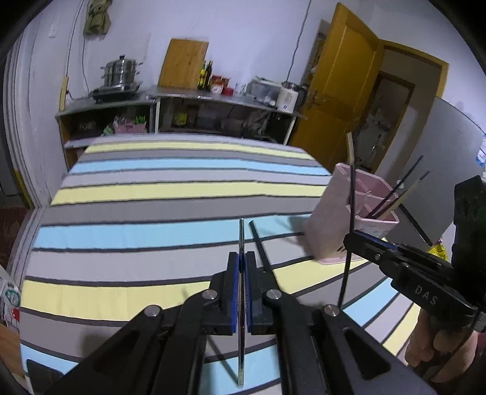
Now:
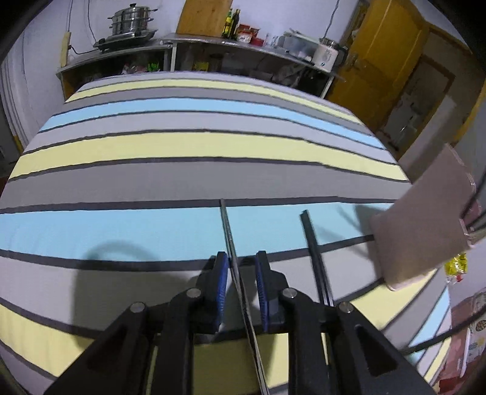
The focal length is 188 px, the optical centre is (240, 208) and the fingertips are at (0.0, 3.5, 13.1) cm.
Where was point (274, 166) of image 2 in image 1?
[233, 199]
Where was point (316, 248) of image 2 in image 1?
[258, 239]
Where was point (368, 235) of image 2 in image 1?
[298, 232]
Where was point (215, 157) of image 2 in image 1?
[200, 197]
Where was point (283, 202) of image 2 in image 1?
[239, 218]
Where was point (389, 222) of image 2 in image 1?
[310, 222]
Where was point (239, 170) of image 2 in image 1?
[214, 203]
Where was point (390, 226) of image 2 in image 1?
[311, 224]
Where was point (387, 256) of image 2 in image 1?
[314, 243]
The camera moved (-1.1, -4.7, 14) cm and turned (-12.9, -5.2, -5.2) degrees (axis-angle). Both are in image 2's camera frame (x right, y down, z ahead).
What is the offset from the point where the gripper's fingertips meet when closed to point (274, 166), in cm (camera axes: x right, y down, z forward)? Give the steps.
Match in image 1: (233, 199)
Lens distortion: small
Corrected for the turn = (233, 199) rotated by (12.9, 5.2, 5.2) degrees = (253, 156)
Shift in x = 253 - 274 = -21 px
Pixels from centre = 253 - 240 = 13 px
Depth = (focal length * move right - pixels from centre * move ahead) / shift = (188 * (-1.1) - 13 * 14) / (-21) = (-206.8 - 182) / (-21) = -388.8 / (-21) = 18.5 cm
Right of the camera = (x - centre x) * depth / focal length = (274 - 240) * 18.5 / 188 = 3.3 cm
Down from the camera = (y - centre y) * depth / focal length = (166 - 208) * 18.5 / 188 = -4.1 cm
From the fingertips = (right, down, depth) - fingertips = (3.3, -4.1, 18.5) - (0.0, 3.5, 13.1) = (3.3, -7.6, 5.4) cm
If I closed now, would that point be between the fingertips? no
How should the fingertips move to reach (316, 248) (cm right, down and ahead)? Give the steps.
Match in image 1: (258, 239)
Lens distortion: small
Corrected for the turn = (258, 239) rotated by (12.9, 5.2, 5.2) degrees = (274, 199)
Shift in y = 199 - 248 = -49 px
Pixels from centre = 199 - 208 = -9 px
Depth = (focal length * move down - pixels from centre * move ahead) / shift = (188 * (-4.7) - (-9) * 14) / (-49) = (-883.6 - (-126)) / (-49) = -757.6 / (-49) = 15.5 cm
Right of the camera: about 6.8 cm
Down from the camera: about 3.6 cm
From the fingertips = (right, down, depth) - fingertips = (6.8, 3.6, 15.5) - (0.0, 3.5, 13.1) = (6.8, 0.1, 2.4) cm
If I closed now, would that point be between the fingertips? no
